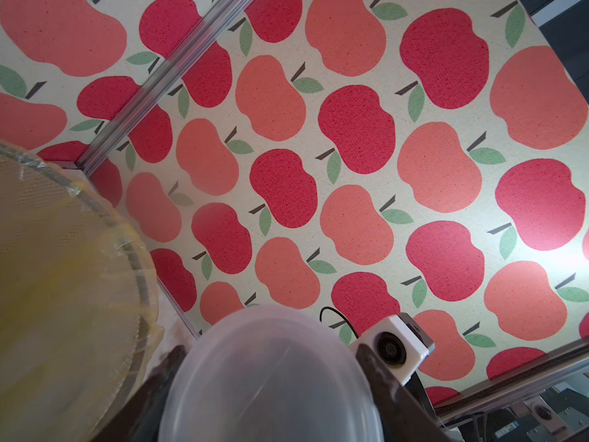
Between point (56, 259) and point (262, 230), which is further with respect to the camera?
point (262, 230)

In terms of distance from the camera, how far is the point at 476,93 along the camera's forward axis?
1.745 feet

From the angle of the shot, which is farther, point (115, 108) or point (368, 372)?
point (115, 108)

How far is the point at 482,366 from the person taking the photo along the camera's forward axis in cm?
64.1

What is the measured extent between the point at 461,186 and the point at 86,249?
2.152ft

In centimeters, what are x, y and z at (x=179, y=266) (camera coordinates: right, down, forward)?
(-32.0, 11.7, 65.2)

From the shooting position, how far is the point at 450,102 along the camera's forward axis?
1.766 ft

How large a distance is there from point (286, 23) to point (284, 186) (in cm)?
33.8

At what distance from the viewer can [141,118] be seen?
0.593 meters

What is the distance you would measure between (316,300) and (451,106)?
0.497 metres

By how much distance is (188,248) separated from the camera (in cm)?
64.2

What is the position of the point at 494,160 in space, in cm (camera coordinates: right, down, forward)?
(40.6, -11.8, 55.0)

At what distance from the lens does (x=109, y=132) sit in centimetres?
57.8

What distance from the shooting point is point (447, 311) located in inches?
24.33

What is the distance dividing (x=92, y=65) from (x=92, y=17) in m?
0.090

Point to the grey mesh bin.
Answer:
(135,245)

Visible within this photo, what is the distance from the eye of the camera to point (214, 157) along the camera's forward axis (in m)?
0.598

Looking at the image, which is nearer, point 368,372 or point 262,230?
point 368,372

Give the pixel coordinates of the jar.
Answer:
(265, 375)
